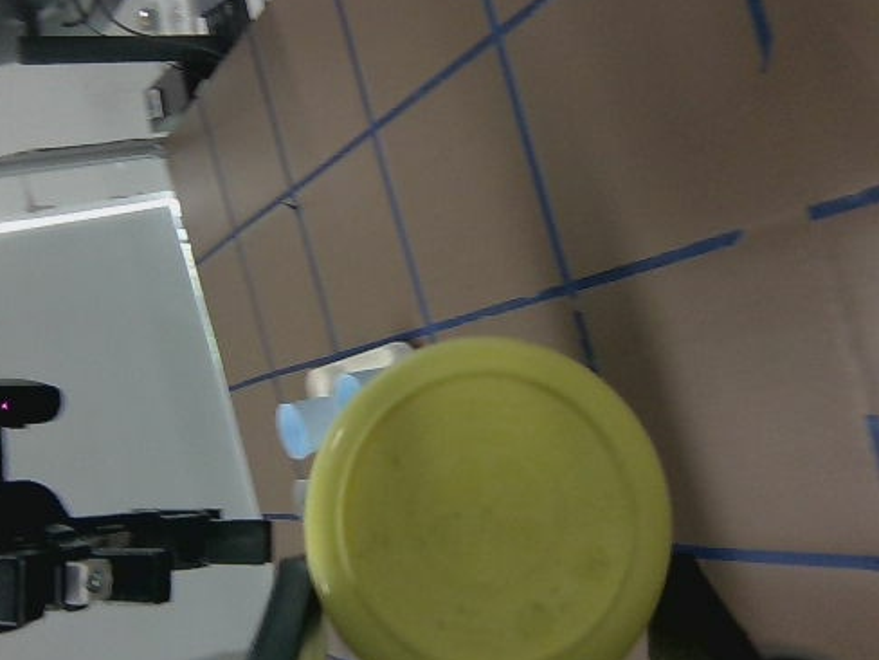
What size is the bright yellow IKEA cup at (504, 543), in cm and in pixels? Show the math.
True size ≈ 5.8 cm
Edge pixels: (358, 397), (621, 659)
Apparent size = √((621 − 358)² + (659 − 397)²) = 371 px
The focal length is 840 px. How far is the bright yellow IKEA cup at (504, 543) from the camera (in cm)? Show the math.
Depth = focal length × true size / apparent size = 840 × 5.8 / 371 = 13.1 cm
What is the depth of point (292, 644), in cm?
12.3
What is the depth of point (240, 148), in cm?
127.4
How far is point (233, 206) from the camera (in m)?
1.347
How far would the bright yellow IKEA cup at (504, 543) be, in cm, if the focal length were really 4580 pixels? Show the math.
Depth = focal length × true size / apparent size = 4580 × 5.8 / 371 = 71.6 cm
